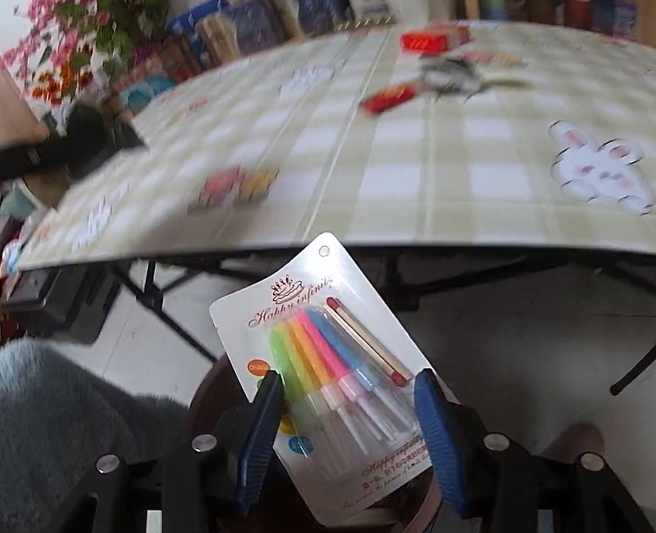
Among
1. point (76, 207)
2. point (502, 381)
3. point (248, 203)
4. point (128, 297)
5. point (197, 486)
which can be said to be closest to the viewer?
point (197, 486)

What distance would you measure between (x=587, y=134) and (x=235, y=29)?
88.7 centimetres

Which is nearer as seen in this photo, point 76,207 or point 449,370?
point 76,207

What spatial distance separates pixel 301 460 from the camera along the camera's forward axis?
0.112 m

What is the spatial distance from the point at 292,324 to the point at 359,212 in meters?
0.078

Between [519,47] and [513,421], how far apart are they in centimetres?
58.8

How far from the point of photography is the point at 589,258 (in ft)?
0.424

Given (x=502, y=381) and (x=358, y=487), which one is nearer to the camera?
(x=358, y=487)

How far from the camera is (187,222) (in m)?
0.238

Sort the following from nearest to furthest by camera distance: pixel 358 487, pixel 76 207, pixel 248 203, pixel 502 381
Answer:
pixel 358 487 → pixel 248 203 → pixel 76 207 → pixel 502 381

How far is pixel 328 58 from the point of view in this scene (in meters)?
0.422

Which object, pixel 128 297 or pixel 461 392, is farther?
pixel 128 297

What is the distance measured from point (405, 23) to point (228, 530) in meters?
0.843

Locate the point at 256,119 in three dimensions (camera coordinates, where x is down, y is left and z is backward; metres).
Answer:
(-0.155, 0.077, -0.326)

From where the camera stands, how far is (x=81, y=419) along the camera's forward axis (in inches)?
9.63

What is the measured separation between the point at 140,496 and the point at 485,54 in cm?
46.1

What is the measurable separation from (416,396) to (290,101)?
0.327 metres

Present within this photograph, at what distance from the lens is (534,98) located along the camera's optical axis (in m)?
0.223

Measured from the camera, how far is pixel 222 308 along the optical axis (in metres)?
0.152

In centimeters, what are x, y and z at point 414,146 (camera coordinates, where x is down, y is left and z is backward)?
(-8.2, -5.7, -21.2)

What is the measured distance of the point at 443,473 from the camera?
0.070 metres

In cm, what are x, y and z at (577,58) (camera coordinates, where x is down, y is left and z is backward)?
(-28.0, -30.8, -27.9)

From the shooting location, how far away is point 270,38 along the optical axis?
0.736 metres
